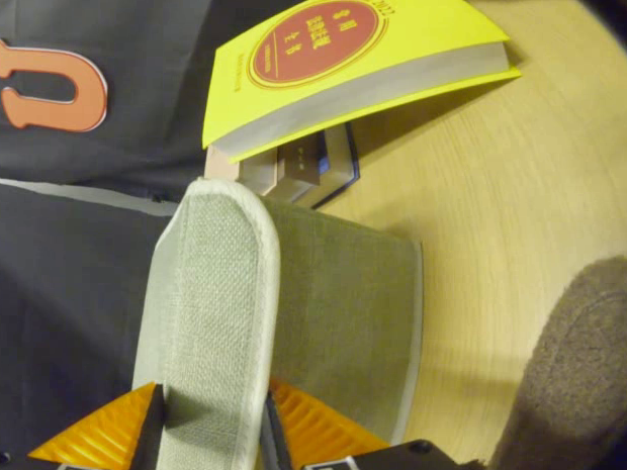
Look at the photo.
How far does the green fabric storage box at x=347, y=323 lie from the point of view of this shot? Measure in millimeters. 166mm
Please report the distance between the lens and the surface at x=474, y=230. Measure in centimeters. 20.6cm
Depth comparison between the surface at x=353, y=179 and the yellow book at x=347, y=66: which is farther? the surface at x=353, y=179
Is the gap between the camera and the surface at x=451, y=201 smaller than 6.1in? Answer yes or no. no
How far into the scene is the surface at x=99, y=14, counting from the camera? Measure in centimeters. 33.4cm
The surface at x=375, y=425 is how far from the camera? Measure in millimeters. 170mm
